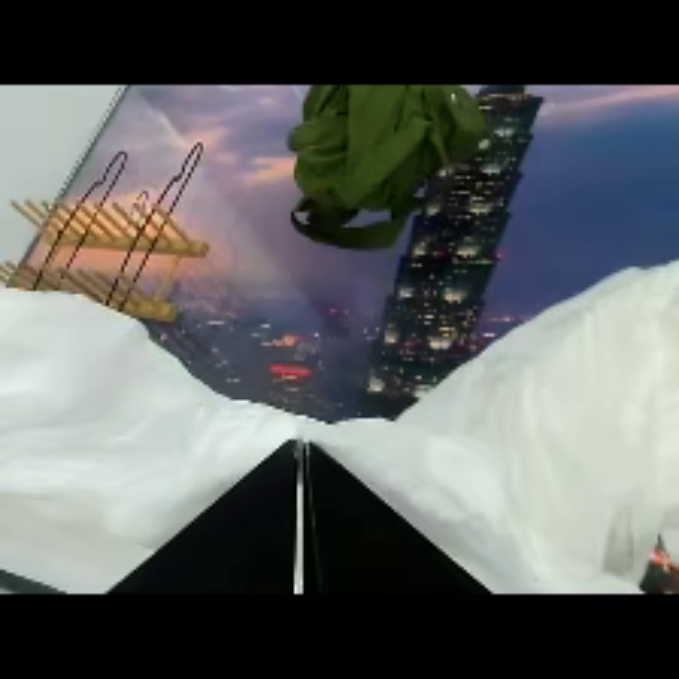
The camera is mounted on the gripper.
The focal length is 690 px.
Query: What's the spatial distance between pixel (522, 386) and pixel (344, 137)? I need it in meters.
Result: 0.321 m
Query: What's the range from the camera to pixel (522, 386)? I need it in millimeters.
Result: 610 mm
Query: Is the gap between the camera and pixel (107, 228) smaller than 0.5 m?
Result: No
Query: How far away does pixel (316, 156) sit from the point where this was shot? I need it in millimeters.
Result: 740 mm
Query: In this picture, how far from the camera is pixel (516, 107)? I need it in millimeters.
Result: 791 mm
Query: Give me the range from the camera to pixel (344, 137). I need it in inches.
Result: 28.7 in
